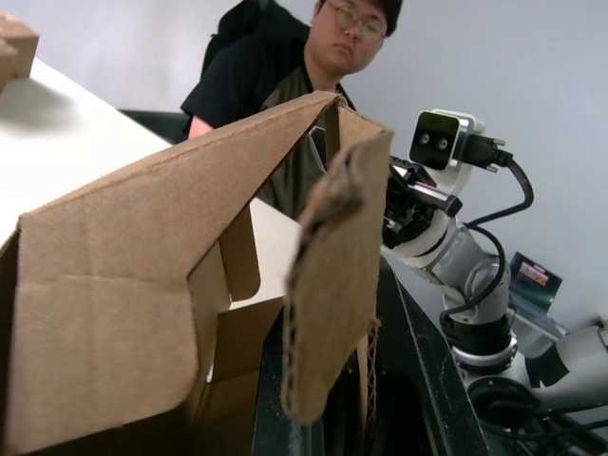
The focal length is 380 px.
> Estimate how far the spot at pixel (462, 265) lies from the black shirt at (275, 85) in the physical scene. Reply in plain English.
approx 697mm
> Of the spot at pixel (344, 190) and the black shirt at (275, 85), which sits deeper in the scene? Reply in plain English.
The black shirt at (275, 85) is more distant.
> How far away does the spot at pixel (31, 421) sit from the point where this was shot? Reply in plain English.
Somewhere near 61mm.
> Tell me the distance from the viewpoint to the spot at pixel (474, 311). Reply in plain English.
I'd say 358mm.
